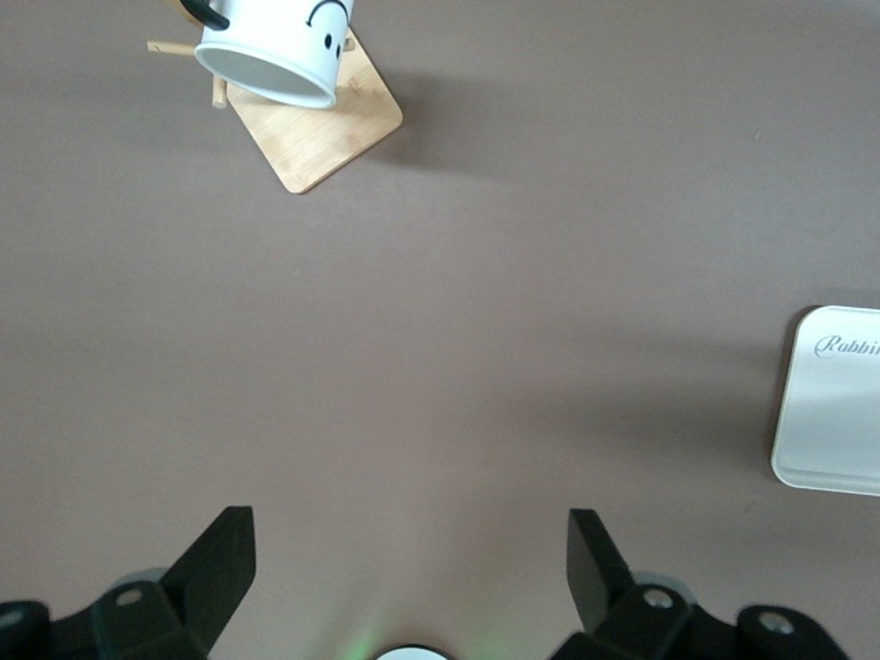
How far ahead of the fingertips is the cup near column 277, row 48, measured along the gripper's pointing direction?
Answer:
~18.0 cm
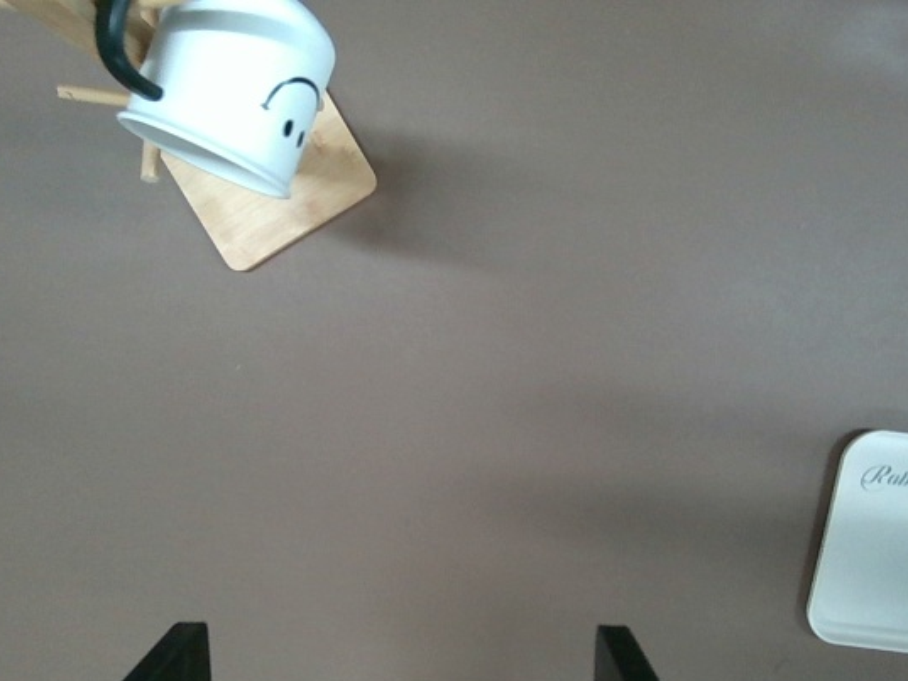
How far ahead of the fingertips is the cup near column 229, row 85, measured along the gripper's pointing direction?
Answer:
~14.9 cm
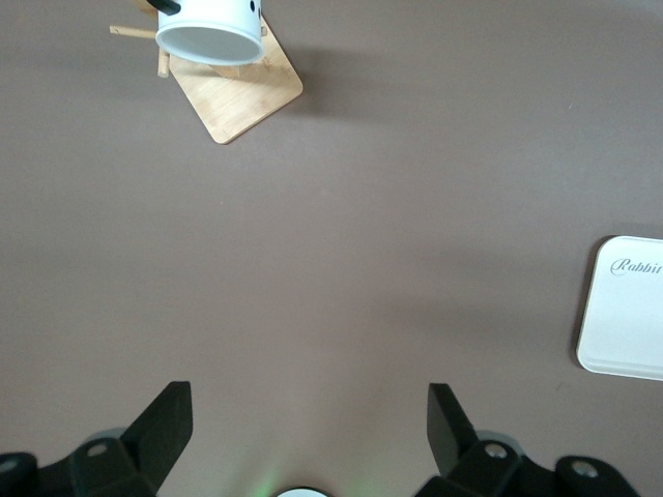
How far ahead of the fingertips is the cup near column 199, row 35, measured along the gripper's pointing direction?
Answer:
~19.5 cm
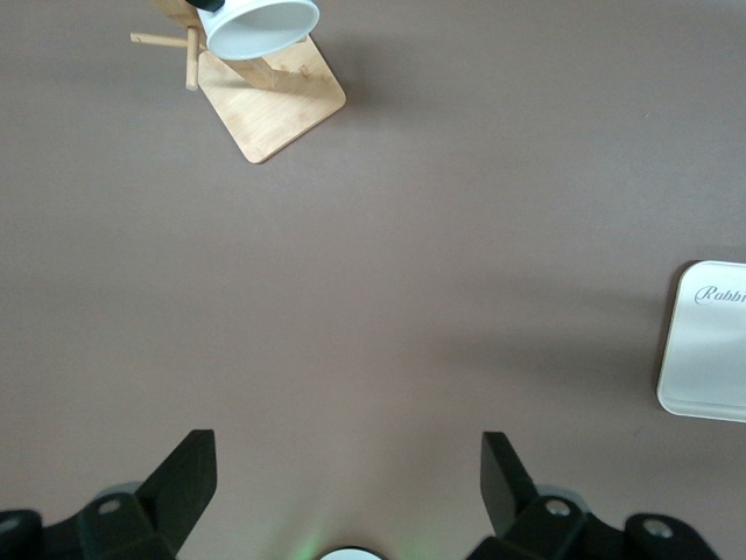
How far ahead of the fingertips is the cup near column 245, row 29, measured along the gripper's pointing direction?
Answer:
~23.6 cm
